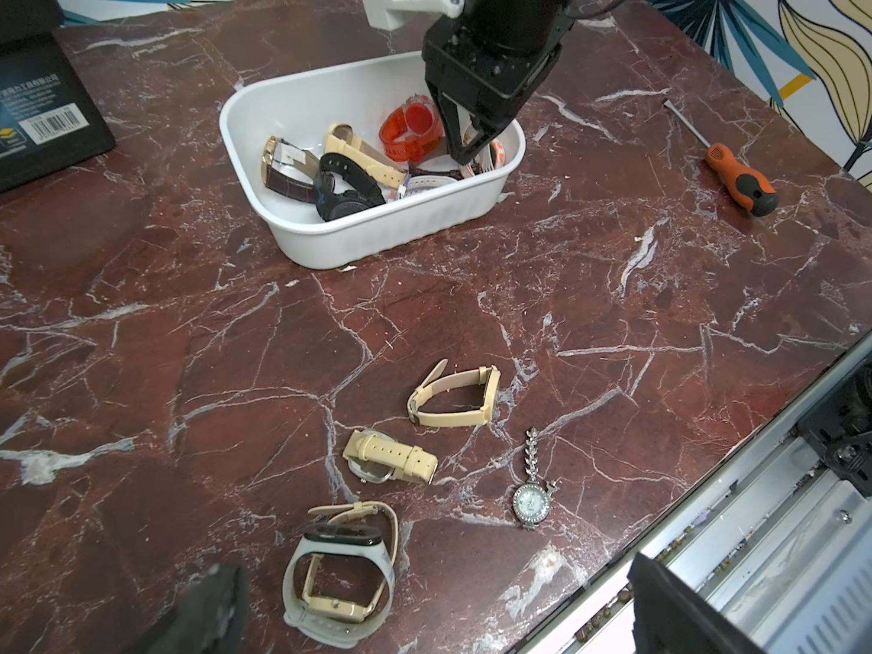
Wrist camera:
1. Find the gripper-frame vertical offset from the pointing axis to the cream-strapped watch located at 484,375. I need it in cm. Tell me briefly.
Shift 6.7 cm down.
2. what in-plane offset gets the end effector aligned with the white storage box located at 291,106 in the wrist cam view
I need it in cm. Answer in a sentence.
Depth aside, aligning with the white storage box needs a move of 13.6 cm to the left and 11.2 cm up.
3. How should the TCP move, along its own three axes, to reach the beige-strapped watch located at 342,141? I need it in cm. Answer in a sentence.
It's 8.9 cm to the left, 8.6 cm up and 34.8 cm forward in the gripper's frame.
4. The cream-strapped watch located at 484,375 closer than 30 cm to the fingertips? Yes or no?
yes
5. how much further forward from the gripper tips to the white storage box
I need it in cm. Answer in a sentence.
In the gripper's forward direction, the gap from the tips to the white storage box measures 36.1 cm.
